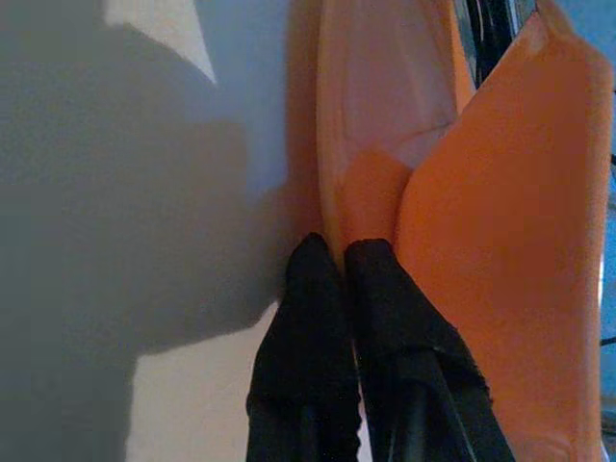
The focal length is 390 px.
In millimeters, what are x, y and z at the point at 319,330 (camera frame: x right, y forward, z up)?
(1, 65, -16)

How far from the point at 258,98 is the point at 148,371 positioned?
2.55 inches

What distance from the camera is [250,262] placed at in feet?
0.282

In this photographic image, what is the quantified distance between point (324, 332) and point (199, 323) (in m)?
0.031

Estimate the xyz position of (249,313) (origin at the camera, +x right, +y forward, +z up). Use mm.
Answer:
(-14, 89, -19)

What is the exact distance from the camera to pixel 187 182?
3.10 inches

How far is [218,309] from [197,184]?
0.027 meters

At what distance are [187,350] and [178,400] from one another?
10 millimetres

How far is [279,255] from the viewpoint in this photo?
88 mm

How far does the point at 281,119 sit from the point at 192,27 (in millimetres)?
28

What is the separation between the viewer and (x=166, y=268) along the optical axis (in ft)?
0.254

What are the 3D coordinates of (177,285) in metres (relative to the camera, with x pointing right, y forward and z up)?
(-0.027, 0.079, -0.011)

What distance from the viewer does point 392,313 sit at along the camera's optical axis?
0.218 ft

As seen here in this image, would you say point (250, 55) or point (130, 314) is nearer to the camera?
point (130, 314)

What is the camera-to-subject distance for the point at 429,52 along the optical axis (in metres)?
0.185

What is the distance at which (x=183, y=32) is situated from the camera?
0.080 metres

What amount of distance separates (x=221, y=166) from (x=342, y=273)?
0.035 m

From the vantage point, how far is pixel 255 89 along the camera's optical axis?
0.309 ft

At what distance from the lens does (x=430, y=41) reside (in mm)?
185
